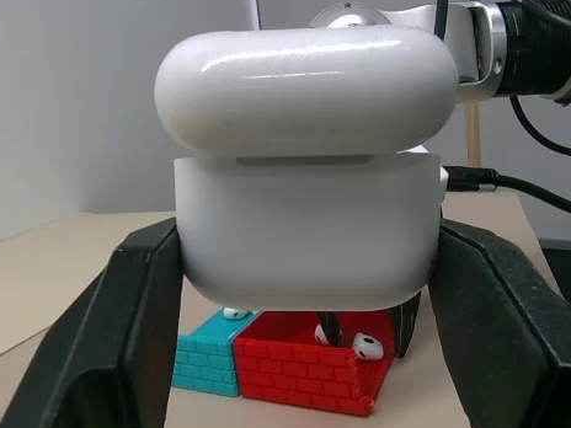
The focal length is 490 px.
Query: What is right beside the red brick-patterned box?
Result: A teal brick-patterned box
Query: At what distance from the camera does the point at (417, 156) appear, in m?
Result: It's about 0.086 meters away.
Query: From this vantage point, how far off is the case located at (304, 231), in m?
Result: It's roughly 0.088 meters from the lens.
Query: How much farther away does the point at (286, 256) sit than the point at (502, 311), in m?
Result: My estimate is 0.020 meters.
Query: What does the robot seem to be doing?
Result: It seems to be holding a white object while another gripper reaches into the red box.
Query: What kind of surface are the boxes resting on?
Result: A light beige tabletop
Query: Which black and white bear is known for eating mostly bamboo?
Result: The giant panda
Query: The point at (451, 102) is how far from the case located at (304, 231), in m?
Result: About 0.032 meters, straight-line.
